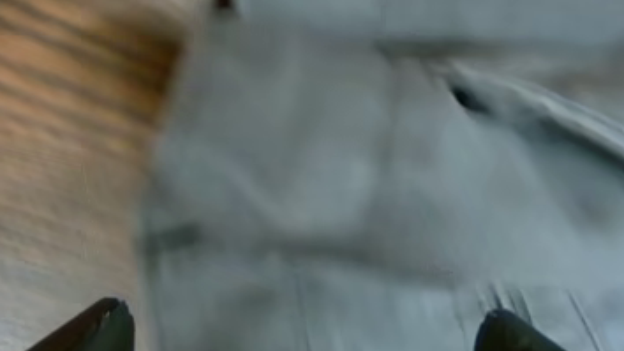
left or right to line up w/ the grey cloth located at (520, 112)? Answer: Right.
How far forward until the jaws are level with the grey cloth located at (520, 112)? Answer: 0.104 m.
